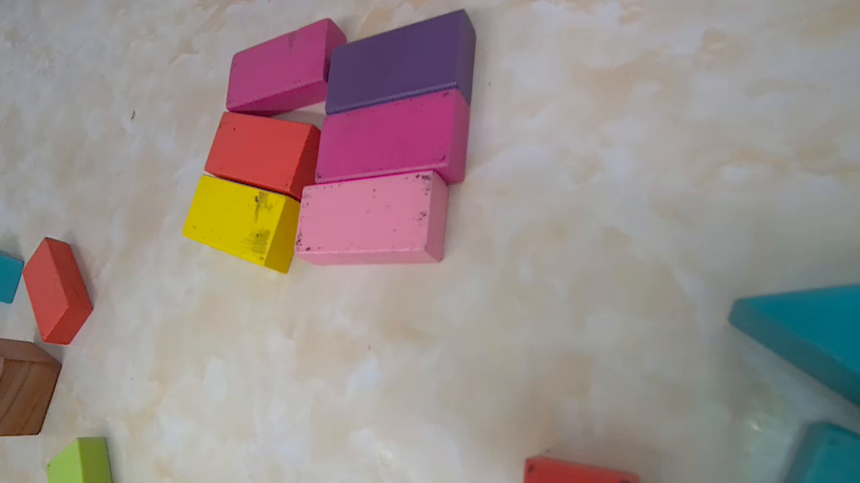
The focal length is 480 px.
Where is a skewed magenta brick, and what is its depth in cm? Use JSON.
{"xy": [280, 71], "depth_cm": 22.2}
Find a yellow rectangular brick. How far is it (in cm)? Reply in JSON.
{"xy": [242, 221], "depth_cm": 21.6}
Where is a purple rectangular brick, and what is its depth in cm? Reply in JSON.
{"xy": [414, 60], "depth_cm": 18.4}
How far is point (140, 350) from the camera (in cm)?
25.8
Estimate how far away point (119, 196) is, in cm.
29.5
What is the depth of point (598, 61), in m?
0.165
